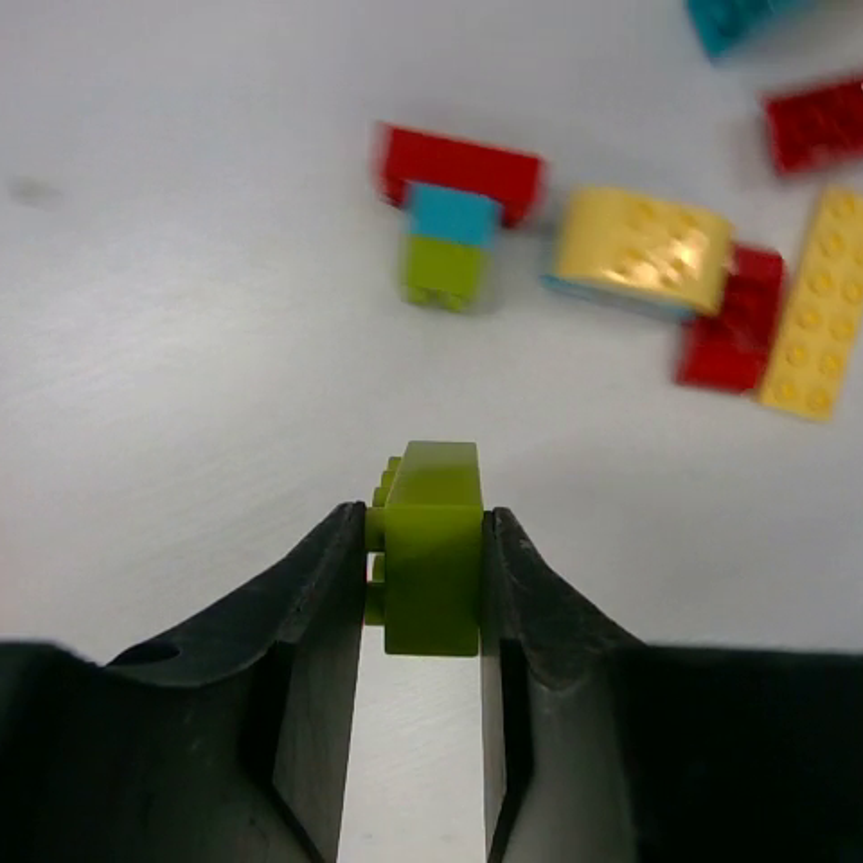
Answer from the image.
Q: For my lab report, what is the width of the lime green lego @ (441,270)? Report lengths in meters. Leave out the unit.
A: 0.029
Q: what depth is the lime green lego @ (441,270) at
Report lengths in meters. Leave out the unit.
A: 0.262
